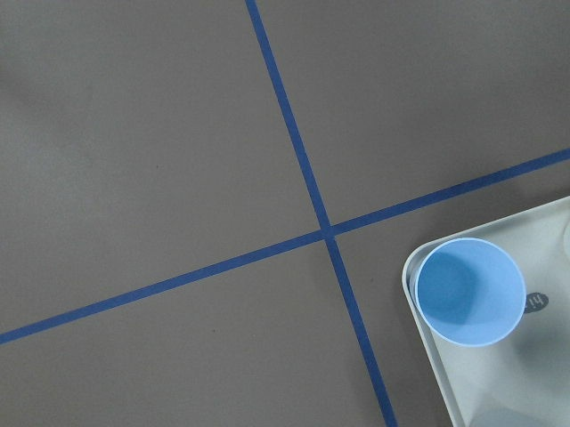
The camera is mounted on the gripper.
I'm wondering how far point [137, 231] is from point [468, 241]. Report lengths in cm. 30.7 centimetres.
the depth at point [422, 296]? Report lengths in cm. 37.6 centimetres.
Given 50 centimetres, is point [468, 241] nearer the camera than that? Yes.
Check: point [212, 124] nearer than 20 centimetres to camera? No.
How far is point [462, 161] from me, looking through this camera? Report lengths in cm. 39.1 centimetres.
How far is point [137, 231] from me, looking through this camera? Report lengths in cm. 41.8 centimetres.
